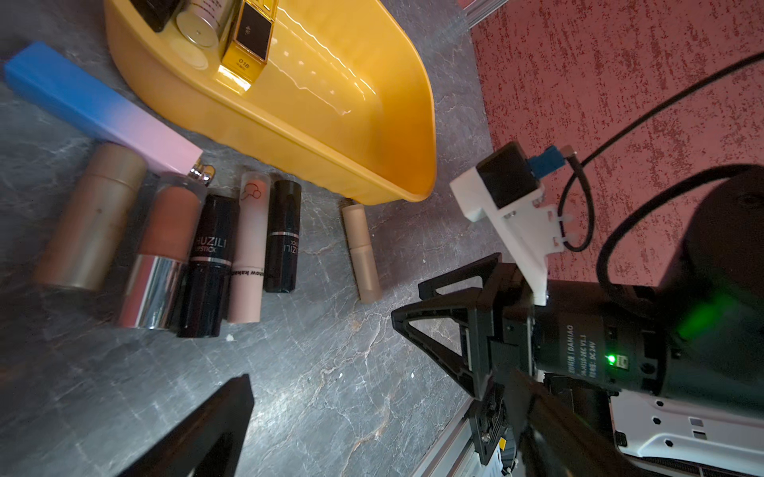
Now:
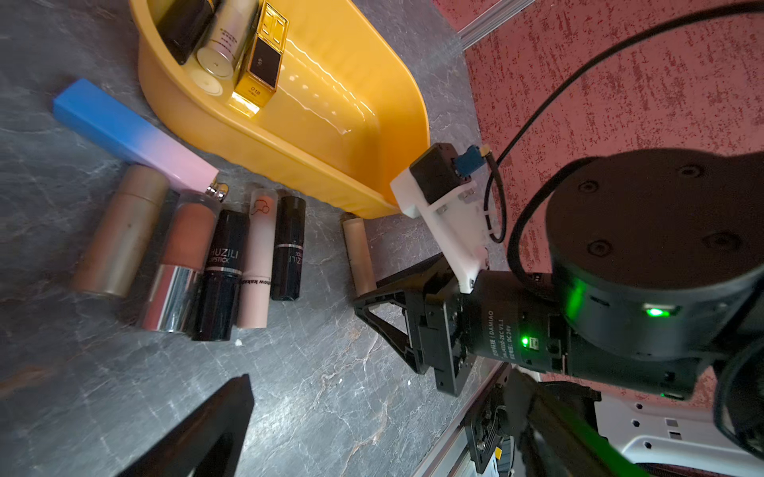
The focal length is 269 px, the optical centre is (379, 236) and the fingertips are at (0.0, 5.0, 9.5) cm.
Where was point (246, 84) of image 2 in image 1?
[233, 56]
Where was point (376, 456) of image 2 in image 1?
[378, 452]
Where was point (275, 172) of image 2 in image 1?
[268, 154]
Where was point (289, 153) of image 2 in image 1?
[287, 134]
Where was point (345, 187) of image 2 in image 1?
[348, 172]
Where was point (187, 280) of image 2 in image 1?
[169, 272]
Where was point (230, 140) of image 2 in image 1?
[218, 119]
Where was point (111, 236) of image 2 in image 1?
[79, 223]
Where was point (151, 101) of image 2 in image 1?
[124, 73]
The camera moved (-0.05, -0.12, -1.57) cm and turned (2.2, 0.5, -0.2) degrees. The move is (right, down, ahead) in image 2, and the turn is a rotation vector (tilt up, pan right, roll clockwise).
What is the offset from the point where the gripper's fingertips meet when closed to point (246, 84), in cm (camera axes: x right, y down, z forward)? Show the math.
In image 1: (233, 56)
Lens distortion: small
With the camera's turn undone = (233, 56) rotated by (-2.2, -0.5, 0.2) degrees = (234, 69)
Shift in y = 69 - 84 = -15 px
Pixels from centre = 69 - 236 = -167 px
Depth = (focal length × move down - pixels from centre × move ahead) / shift = (269 × (-0.12) - (-167) × (-1.57)) / (-15) = (-32.28 - 262.19) / (-15) = -294.47 / (-15) = 19.6 cm
Right of the camera ≈ -9.7 cm
Down from the camera ≈ -10.4 cm
From the fingertips = (right, down, depth) - fingertips = (-9.7, -10.4, 19.6) - (0.0, 5.0, 9.5) = (-9.7, -15.4, 10.1) cm
Would closing now pinch that exact spot? no
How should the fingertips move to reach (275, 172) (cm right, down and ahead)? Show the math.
In image 1: (268, 154)
Lens distortion: small
With the camera's turn undone = (268, 154) rotated by (-2.2, -0.5, 0.2) degrees = (267, 165)
Shift in x = 267 - 275 = -8 px, too small to triangulate
Depth ≈ 19.4 cm
Right of the camera ≈ -7.5 cm
Down from the camera ≈ -4.4 cm
From the fingertips = (right, down, depth) - fingertips = (-7.5, -4.4, 19.4) - (0.0, 5.0, 9.5) = (-7.5, -9.4, 9.9) cm
Would closing now pinch that exact spot? no
